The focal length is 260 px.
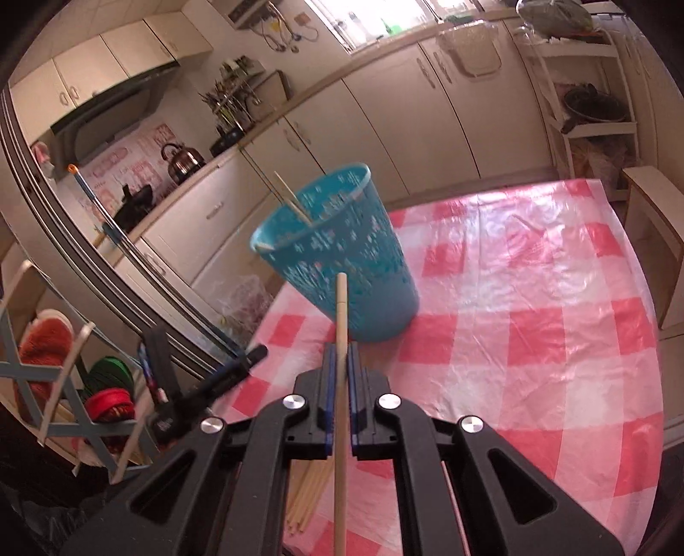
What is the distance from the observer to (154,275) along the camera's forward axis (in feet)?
2.06

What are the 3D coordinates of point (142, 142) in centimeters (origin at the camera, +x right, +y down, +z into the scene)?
(-137.1, -99.5, 121.0)

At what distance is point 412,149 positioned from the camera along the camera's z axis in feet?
3.32

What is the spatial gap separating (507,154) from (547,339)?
3.385 feet

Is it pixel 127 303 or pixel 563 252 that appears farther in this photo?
pixel 127 303

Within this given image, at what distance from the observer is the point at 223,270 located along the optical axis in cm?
119.1

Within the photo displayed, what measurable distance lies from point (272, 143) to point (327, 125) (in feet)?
1.12

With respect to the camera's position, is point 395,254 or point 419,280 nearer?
point 395,254

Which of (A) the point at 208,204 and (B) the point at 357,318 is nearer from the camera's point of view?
(B) the point at 357,318

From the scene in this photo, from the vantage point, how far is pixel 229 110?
57.95 inches

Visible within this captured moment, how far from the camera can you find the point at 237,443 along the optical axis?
63 mm

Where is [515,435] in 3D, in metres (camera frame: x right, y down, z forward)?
(0.127, 0.108, 0.138)

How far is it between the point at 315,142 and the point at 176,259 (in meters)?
0.86

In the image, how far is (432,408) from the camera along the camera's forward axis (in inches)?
7.73

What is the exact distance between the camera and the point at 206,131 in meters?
1.60

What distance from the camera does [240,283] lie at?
112.4 centimetres

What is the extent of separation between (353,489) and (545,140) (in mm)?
1230

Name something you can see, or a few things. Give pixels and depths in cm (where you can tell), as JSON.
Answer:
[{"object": "wooden chopstick", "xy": [341, 342]}, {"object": "teal basket", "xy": [338, 252], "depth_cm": 19.7}]
